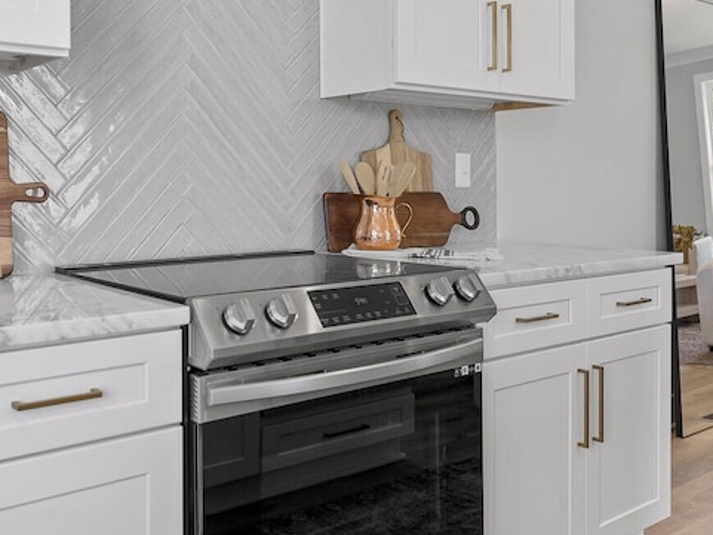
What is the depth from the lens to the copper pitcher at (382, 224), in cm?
253.5
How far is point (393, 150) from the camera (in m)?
2.814
